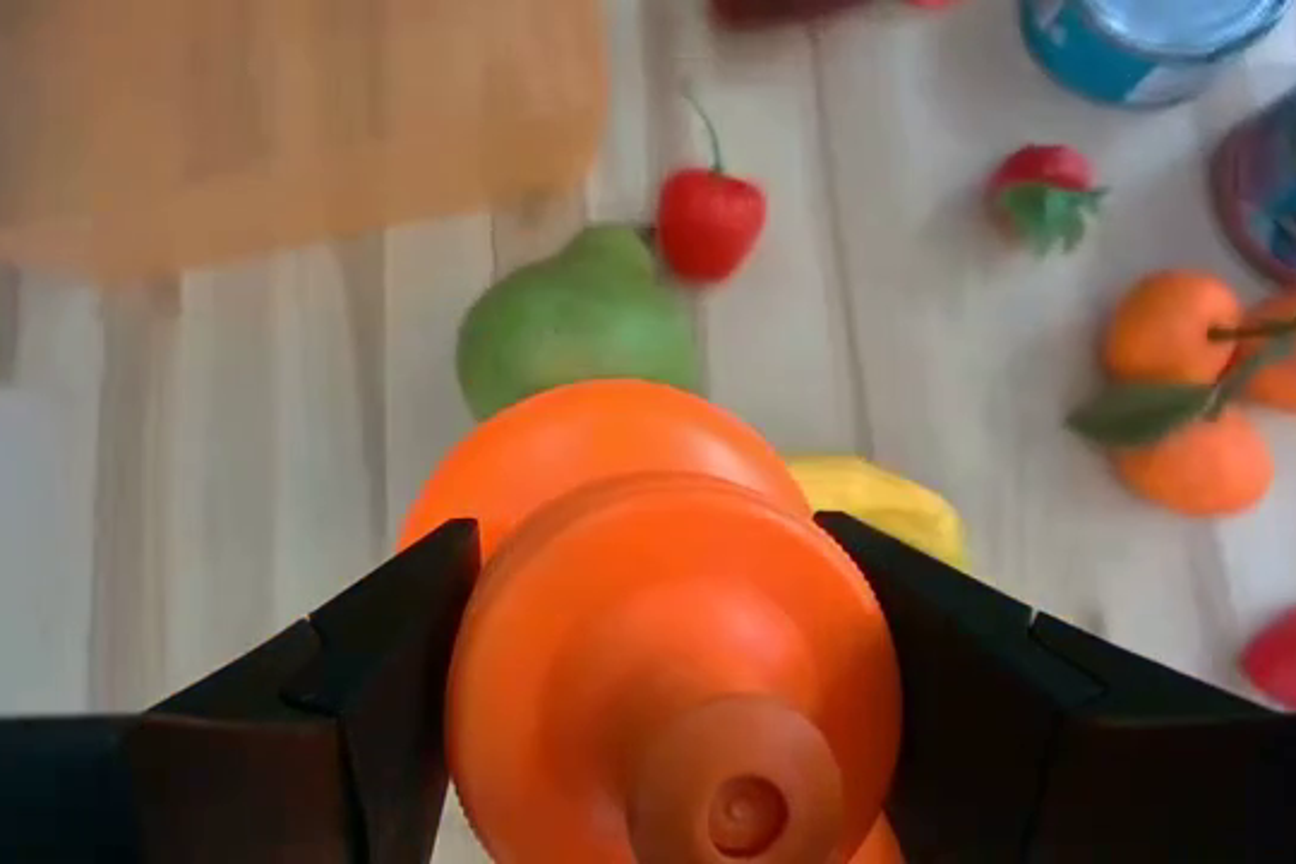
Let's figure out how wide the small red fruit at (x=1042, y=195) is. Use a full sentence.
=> The width of the small red fruit at (x=1042, y=195) is 3.6 centimetres.
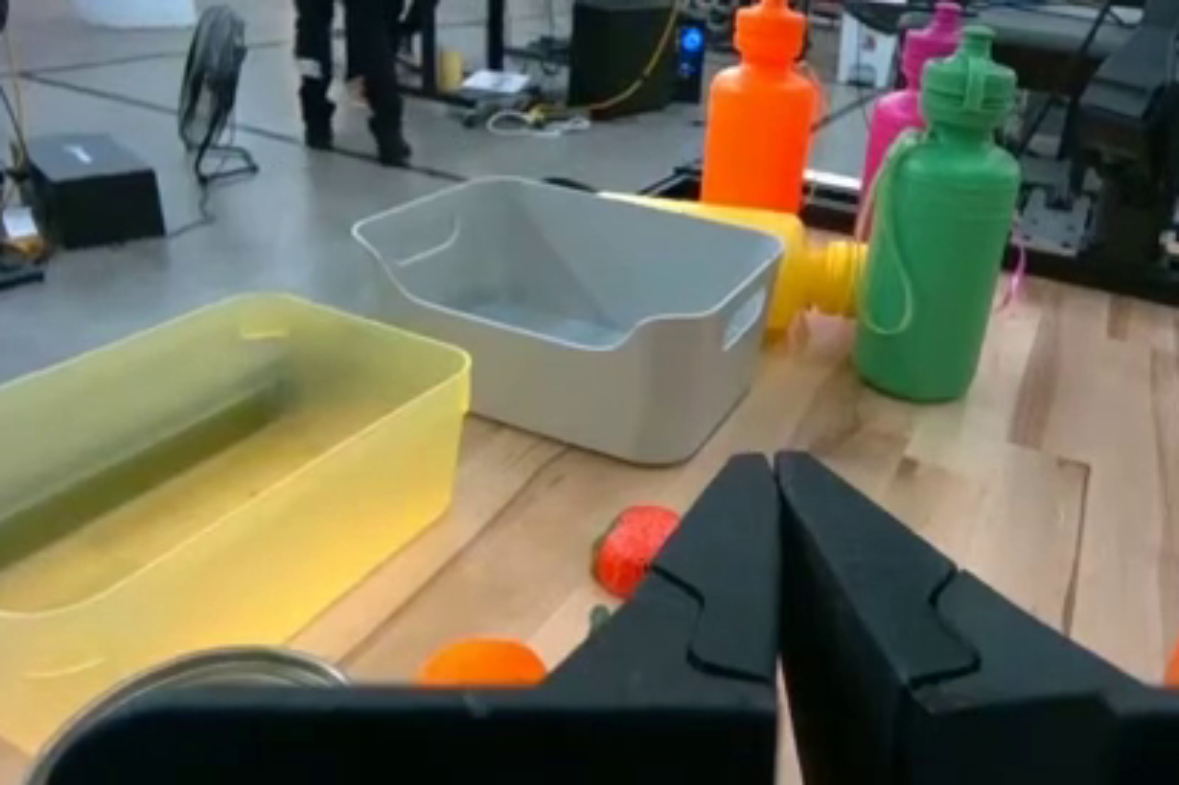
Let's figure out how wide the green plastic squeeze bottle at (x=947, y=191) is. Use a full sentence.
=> The width of the green plastic squeeze bottle at (x=947, y=191) is 6.9 centimetres.
